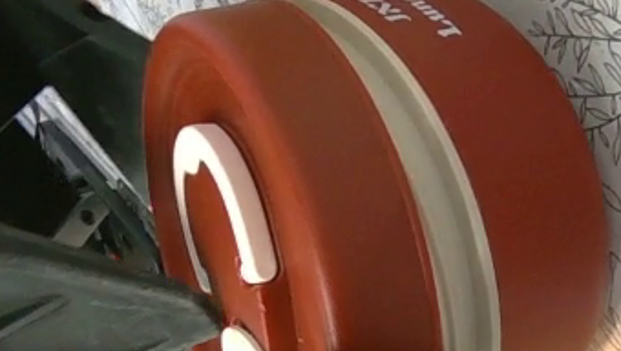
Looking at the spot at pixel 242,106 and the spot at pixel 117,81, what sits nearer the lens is the spot at pixel 242,106.
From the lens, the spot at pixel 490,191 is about 14.2 centimeters away.
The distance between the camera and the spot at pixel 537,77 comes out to 15.7 centimeters.
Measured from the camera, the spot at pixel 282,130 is 13.7 centimeters away.
